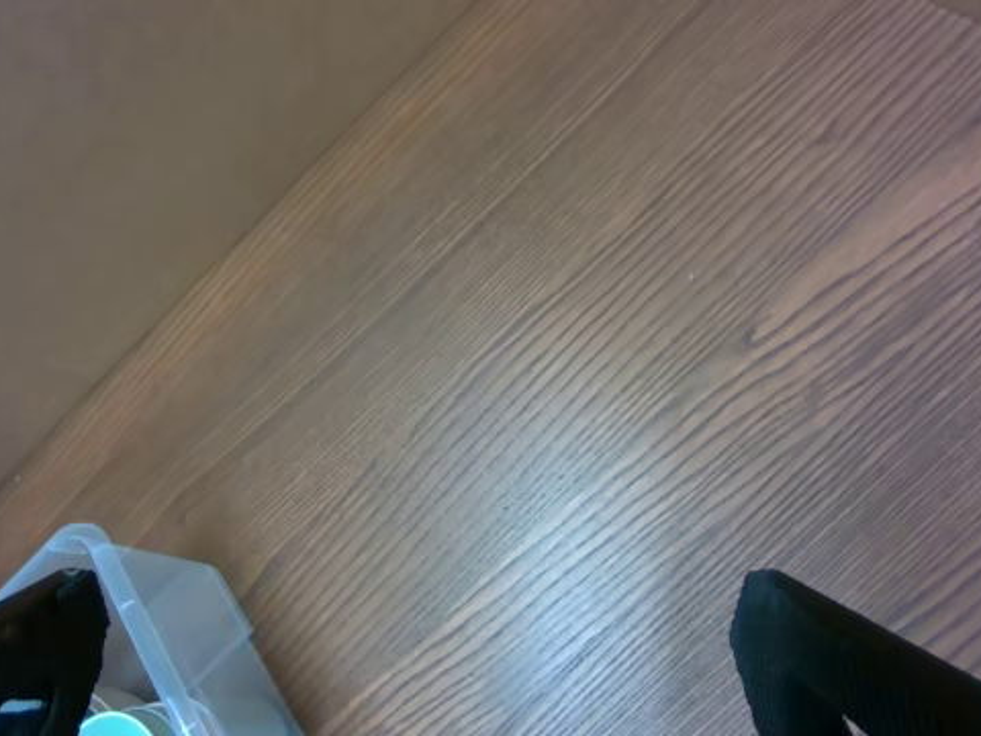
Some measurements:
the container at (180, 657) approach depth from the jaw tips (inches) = 8.2
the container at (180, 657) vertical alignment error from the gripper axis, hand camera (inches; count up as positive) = -9.6
